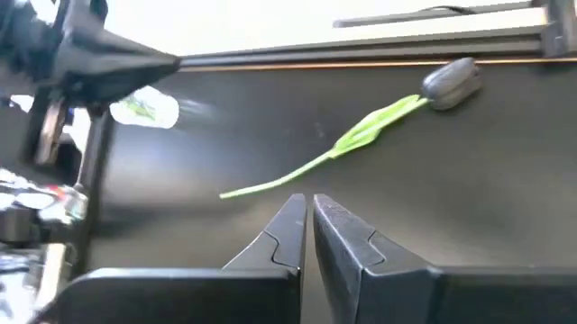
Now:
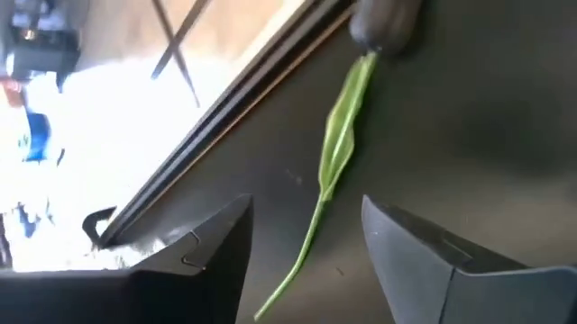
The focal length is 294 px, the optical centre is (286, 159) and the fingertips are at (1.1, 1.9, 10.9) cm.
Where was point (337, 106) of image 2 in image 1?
[380, 111]
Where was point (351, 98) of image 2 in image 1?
[391, 113]
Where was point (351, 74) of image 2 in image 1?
[401, 99]
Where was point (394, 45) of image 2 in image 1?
[440, 104]
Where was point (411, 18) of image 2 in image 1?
[460, 98]
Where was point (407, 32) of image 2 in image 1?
[453, 103]
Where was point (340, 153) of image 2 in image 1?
[362, 138]
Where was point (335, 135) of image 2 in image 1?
[366, 126]
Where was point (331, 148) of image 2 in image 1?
[358, 131]
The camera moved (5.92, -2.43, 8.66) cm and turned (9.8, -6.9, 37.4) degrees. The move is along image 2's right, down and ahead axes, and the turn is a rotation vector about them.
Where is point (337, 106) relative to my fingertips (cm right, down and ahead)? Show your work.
Match in image 1: (380, 111)
Lens distortion: small
Corrected for the turn = (380, 111) rotated by (-9.8, 6.9, -37.4) degrees = (381, 99)
Parallax in x = 381 - 337 = 44 px
Pixels from centre = 381 - 286 = 95 px
Depth = (focal length · move right - pixels from centre · move ahead) / parallax = (294 · 5.92 - 95 · 8.66) / 44 = (1740.48 - 822.7) / 44 = 917.78 / 44 = 20.9 cm
Right of the camera = (x - centre x) · depth / focal length = (337 - 286) · 20.9 / 294 = 3.6 cm
Down from the camera = (y - centre y) · depth / focal length = (106 - 159) · 20.9 / 294 = -3.8 cm
From the fingertips = (right, down, depth) - fingertips = (3.6, -3.8, 20.9) - (1.1, 1.9, 10.9) = (2.5, -5.7, 10.0) cm
Would closing now pinch that exact spot? no
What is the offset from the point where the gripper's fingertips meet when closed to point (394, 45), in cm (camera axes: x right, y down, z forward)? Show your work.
Match in image 1: (440, 104)
Lens distortion: small
Corrected for the turn = (440, 104) rotated by (-9.8, 6.9, -37.4) degrees = (425, 56)
Parallax in x = 425 - 394 = 31 px
Pixels from centre = 425 - 286 = 139 px
Depth = (focal length · move right - pixels from centre · move ahead) / parallax = (294 · 5.92 - 139 · 8.66) / 31 = (1740.48 - 1203.74) / 31 = 536.74 / 31 = 17.3 cm
Right of the camera = (x - centre x) · depth / focal length = (394 - 286) · 17.3 / 294 = 6.4 cm
Down from the camera = (y - centre y) · depth / focal length = (45 - 159) · 17.3 / 294 = -6.7 cm
From the fingertips = (right, down, depth) - fingertips = (6.4, -6.7, 17.3) - (1.1, 1.9, 10.9) = (5.3, -8.6, 6.4) cm
Would closing now pinch that exact spot? no
